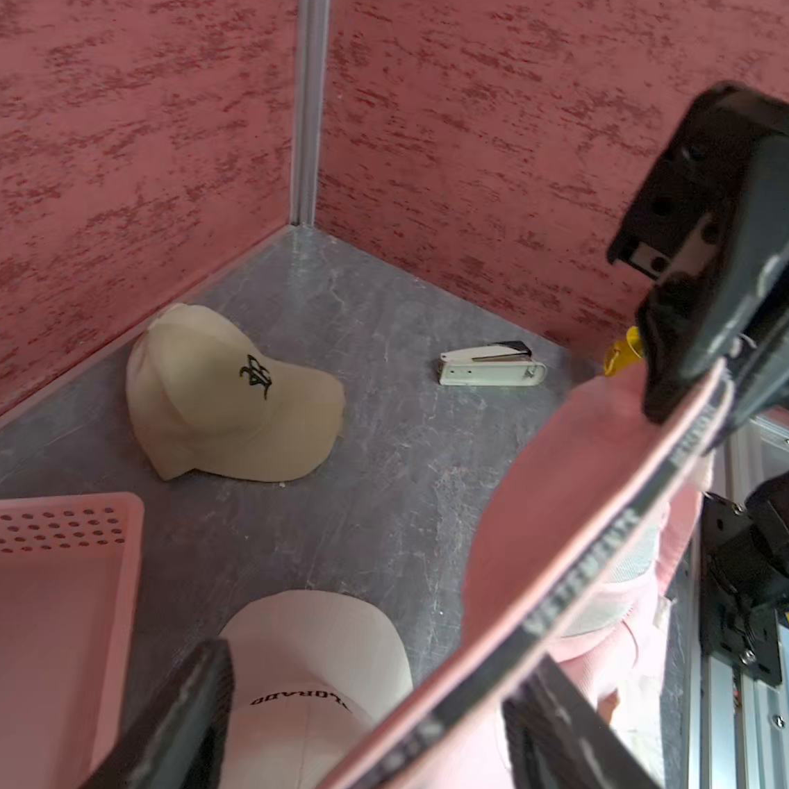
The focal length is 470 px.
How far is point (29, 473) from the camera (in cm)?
46.9
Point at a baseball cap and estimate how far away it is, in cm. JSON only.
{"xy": [235, 412], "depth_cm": 49.0}
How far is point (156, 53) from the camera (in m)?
0.512
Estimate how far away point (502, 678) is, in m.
0.069
